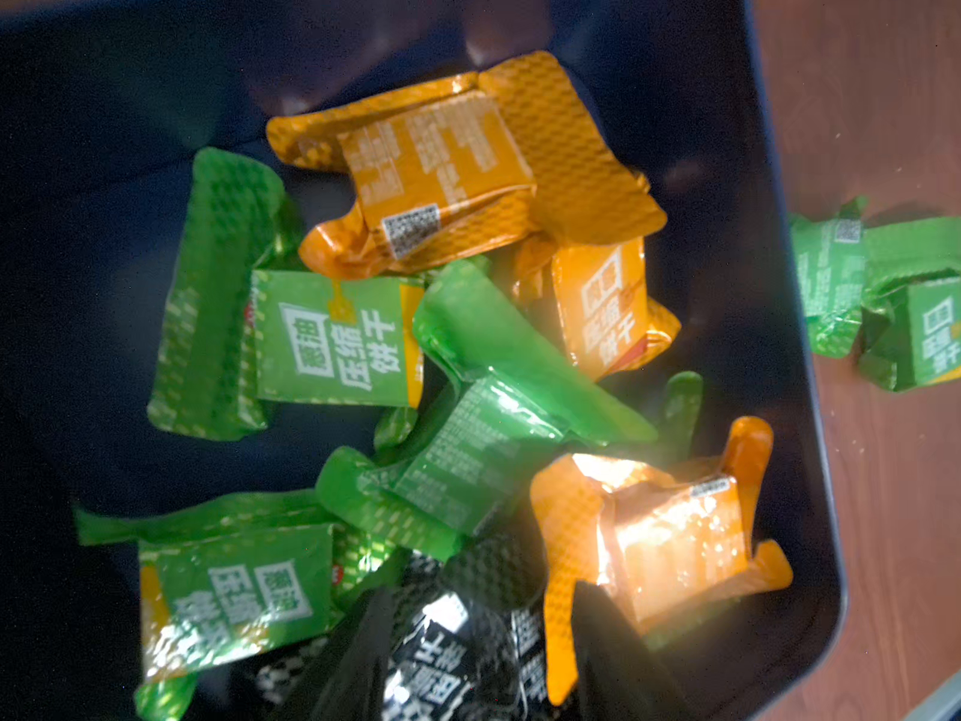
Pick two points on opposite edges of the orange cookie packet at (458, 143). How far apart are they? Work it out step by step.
True span ≈ 4.7 cm
Endpoints: (442, 79), (485, 251)
Span in pixels = √((485 − 442)² + (251 − 79)²) = 177 px
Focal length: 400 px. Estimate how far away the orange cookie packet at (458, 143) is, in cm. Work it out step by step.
Distance = focal length × true span ÷ span in pixels = 400 × 4.7 ÷ 177 = 10.6 cm
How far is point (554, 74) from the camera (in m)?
0.117
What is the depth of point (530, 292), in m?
0.112
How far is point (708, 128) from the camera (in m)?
0.103
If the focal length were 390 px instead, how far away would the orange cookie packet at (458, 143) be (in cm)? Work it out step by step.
Distance = focal length × true span ÷ span in pixels = 390 × 4.7 ÷ 177 = 10.4 cm
